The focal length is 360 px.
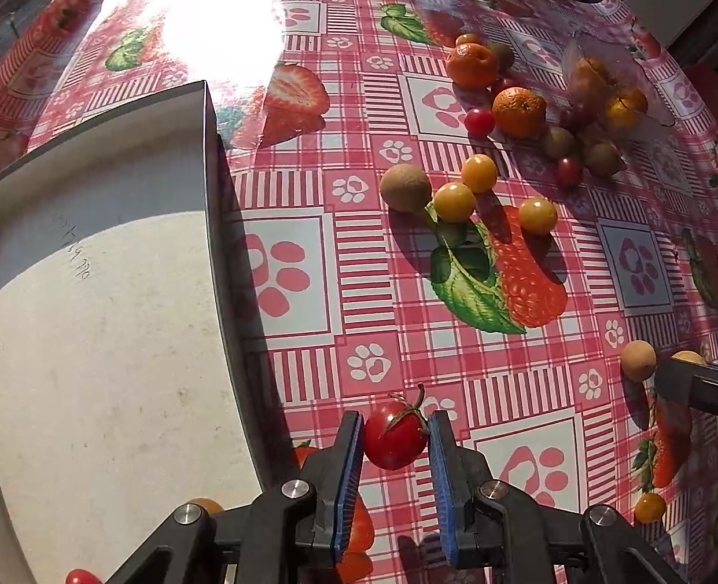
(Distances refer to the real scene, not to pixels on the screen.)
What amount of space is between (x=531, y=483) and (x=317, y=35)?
34.5cm

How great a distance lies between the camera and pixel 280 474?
0.469ft

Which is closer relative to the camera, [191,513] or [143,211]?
[191,513]

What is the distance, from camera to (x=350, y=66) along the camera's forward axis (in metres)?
0.23

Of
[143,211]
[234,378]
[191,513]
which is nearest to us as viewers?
[191,513]

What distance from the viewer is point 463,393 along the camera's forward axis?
0.535 ft

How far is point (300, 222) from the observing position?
0.597 feet

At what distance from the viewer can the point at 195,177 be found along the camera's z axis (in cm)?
17.9

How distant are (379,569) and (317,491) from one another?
0.10 meters

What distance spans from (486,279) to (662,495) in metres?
0.21

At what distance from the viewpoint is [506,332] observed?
0.574ft

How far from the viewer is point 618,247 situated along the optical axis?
0.20 metres

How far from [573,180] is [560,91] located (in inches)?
5.27

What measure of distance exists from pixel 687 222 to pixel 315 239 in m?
0.34

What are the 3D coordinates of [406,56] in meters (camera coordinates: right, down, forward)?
(0.032, -0.187, 0.237)

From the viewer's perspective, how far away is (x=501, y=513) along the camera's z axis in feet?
0.20

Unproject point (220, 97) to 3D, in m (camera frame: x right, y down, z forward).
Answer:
(-0.096, -0.134, 0.206)

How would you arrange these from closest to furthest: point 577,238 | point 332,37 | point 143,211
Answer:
point 143,211, point 577,238, point 332,37

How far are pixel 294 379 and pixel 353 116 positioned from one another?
16.2 centimetres

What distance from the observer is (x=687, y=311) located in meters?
0.20

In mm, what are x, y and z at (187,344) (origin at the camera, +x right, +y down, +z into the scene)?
(-81, 22, 152)

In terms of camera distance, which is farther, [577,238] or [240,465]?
[577,238]

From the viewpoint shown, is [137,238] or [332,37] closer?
[137,238]
